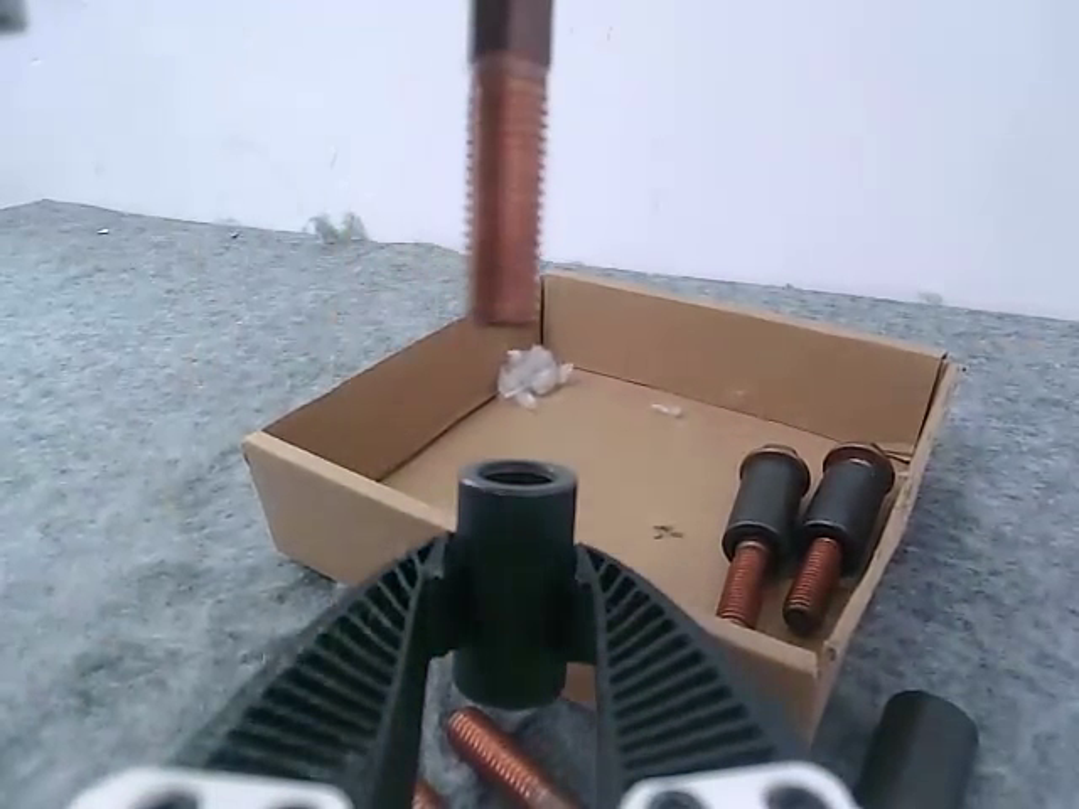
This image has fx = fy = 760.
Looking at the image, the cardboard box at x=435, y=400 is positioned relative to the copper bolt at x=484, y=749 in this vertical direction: up.
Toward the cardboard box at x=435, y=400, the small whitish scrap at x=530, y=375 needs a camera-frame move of 1.4 inches left, 0.4 inches down and 1.3 inches back.
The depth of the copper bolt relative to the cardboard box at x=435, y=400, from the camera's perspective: closer.
